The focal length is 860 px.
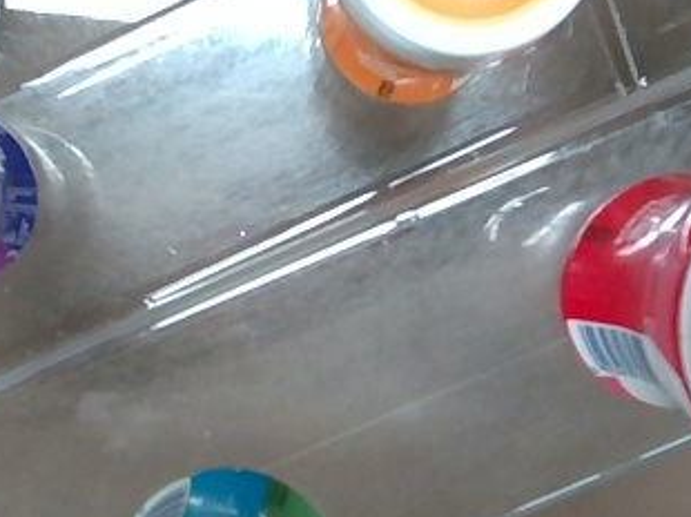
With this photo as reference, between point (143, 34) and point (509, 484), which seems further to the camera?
point (143, 34)

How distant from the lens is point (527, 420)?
203mm

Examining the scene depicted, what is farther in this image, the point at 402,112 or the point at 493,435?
the point at 402,112

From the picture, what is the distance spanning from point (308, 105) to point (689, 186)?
19.2cm

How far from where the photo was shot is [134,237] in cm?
33.9

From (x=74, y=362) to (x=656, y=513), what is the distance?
264mm

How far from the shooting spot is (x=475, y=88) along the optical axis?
13.66 inches

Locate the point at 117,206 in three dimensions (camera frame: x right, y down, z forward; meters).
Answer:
(-0.091, -0.021, 0.339)

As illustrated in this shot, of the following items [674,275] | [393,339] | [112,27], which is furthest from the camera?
[112,27]

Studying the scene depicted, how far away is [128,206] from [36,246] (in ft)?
0.13

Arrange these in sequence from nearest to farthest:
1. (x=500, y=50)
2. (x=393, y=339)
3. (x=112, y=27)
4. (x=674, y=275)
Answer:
(x=674, y=275) → (x=500, y=50) → (x=393, y=339) → (x=112, y=27)

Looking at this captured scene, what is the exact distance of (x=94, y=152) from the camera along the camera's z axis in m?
0.34

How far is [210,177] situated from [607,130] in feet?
0.58

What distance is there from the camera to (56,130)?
337mm

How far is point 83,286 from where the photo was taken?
0.34m

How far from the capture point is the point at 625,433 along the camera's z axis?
0.20 meters

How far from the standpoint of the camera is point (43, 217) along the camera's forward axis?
0.34 meters

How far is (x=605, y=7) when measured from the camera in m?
0.35

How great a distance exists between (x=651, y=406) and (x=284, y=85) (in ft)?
0.64

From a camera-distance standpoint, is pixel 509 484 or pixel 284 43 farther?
pixel 284 43

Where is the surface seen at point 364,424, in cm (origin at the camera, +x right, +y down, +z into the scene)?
(0.4, 3.9, 20.1)

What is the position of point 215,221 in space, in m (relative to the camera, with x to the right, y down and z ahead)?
(-0.052, -0.014, 0.342)

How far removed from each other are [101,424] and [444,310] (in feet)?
0.28
